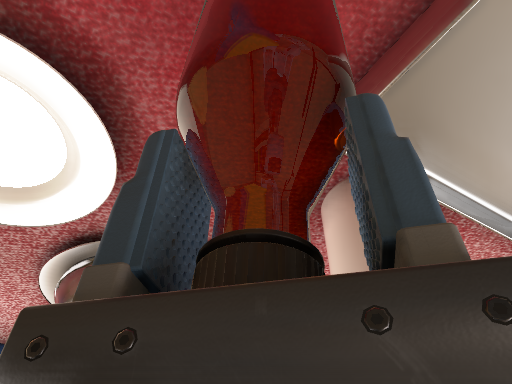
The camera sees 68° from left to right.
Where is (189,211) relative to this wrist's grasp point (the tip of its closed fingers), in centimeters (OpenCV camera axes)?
(-2.6, 1.8, -1.0)

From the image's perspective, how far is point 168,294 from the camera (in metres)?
0.07

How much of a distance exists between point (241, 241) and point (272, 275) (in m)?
0.01

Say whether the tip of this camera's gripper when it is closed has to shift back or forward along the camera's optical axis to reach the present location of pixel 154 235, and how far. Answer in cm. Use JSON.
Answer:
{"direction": "back", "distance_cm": 3.6}

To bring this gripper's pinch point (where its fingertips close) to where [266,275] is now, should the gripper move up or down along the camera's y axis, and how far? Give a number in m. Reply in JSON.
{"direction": "down", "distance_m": 0.029}

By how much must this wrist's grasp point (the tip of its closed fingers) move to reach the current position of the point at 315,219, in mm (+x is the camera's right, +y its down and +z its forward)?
(59, 41, 276)

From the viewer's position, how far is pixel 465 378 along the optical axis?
0.170 ft

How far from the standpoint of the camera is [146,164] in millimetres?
111

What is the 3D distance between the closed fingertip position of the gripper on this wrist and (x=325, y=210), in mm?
244

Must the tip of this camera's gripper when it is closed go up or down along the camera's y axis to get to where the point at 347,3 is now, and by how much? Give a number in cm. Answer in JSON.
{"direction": "up", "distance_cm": 10.7}

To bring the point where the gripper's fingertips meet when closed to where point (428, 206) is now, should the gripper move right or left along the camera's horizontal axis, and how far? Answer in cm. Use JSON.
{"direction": "right", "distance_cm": 3.1}

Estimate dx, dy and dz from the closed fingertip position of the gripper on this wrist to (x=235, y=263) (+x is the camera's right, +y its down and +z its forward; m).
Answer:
(-0.009, 0.027, -0.052)

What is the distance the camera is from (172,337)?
0.07m

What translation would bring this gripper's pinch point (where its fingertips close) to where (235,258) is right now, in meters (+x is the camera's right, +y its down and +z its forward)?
(-0.009, 0.026, -0.051)

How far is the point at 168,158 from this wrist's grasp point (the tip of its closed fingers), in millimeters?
36

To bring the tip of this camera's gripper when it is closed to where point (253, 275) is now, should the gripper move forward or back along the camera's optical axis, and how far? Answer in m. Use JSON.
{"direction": "back", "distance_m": 0.054}

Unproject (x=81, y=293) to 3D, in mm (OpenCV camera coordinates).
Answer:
(-38, 22, 83)

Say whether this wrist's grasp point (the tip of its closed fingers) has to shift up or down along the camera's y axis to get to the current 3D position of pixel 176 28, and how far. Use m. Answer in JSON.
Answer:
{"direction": "up", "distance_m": 0.096}

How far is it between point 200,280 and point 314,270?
0.081ft
